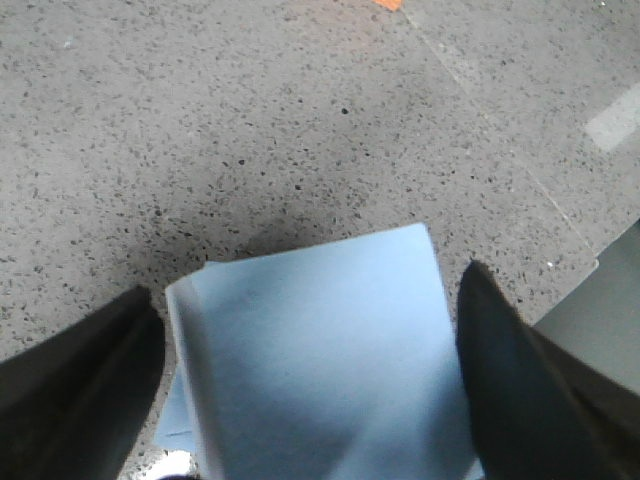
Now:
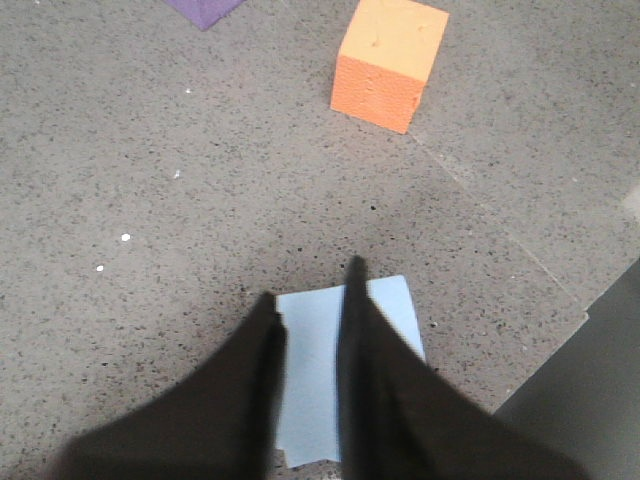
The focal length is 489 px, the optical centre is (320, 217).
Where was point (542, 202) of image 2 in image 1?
[561, 117]
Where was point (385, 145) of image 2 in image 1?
[368, 24]
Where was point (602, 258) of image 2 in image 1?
[624, 194]
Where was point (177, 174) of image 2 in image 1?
[68, 42]
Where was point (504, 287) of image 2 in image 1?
[502, 224]
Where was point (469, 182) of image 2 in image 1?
[473, 85]
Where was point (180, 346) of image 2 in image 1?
[67, 286]
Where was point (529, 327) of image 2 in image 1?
[527, 275]
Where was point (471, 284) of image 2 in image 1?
[462, 219]
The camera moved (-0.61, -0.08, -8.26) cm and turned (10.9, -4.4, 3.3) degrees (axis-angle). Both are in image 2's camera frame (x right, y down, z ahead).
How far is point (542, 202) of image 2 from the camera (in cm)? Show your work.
Same point in image 1: (561, 117)
Lens distortion: small
With the camera's turn undone = (561, 117) rotated by (-10.9, 4.4, -3.3) degrees = (600, 194)
Shift in x = 600 - 542 = 58 px
Pixels from centre = 600 - 320 = 280 px
Depth = (focal length * move right - pixels from centre * move ahead) / shift = (489 * (-0.61) - 280 * (-8.26)) / 58 = (-298.29 - (-2312.8)) / 58 = 2014.51 / 58 = 34.7 cm
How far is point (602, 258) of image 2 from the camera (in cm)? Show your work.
Same point in image 1: (624, 194)
Lens distortion: small
With the camera's turn undone = (624, 194) rotated by (-10.9, 4.4, -3.3) degrees = (682, 269)
Shift in x = 682 - 602 = 80 px
Pixels from centre = 682 - 320 = 362 px
Depth = (focal length * move right - pixels from centre * move ahead) / shift = (489 * (-0.61) - 362 * (-8.26)) / 80 = (-298.29 - (-2990.12)) / 80 = 2691.83 / 80 = 33.6 cm
